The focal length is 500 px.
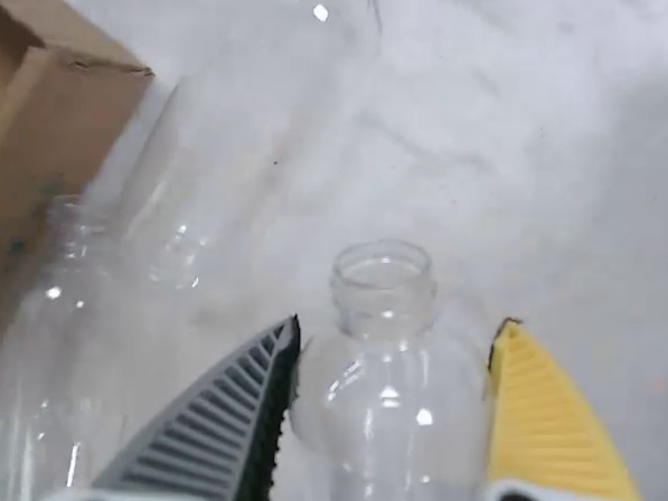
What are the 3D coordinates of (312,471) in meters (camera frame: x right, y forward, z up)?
(-0.008, 0.202, -0.088)

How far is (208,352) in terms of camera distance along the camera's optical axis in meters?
0.196

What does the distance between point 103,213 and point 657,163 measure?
7.43 inches

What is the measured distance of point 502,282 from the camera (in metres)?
0.172

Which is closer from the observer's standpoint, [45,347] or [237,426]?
[237,426]

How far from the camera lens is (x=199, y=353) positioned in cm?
19.7

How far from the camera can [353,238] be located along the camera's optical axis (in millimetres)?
175

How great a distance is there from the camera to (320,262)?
0.178 meters

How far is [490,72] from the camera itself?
15.6cm

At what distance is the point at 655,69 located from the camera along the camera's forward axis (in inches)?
5.90

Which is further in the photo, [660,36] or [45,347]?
[45,347]

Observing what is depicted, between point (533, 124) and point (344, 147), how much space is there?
60 millimetres

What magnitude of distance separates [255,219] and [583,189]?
10.9cm

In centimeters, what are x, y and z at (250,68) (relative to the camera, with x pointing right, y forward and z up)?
(-2.7, 16.4, 5.9)

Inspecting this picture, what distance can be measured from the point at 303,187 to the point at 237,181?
0.023 metres

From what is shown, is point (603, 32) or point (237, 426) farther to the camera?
point (603, 32)

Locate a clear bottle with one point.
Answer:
(383, 402)

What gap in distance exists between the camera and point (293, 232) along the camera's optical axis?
17.7 centimetres
